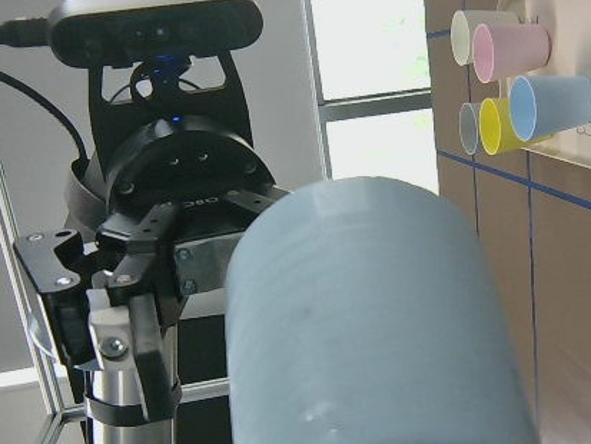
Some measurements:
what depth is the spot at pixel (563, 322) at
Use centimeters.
Somewhere near 94.7 cm.
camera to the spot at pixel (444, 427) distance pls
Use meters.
About 0.102 m from the camera.
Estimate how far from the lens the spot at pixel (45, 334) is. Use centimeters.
About 22.1 cm from the camera.
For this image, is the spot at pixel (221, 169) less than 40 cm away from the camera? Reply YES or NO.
YES
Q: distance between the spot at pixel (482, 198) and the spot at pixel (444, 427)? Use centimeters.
Estimated: 116.0 cm.
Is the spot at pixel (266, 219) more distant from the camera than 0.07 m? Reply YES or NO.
YES
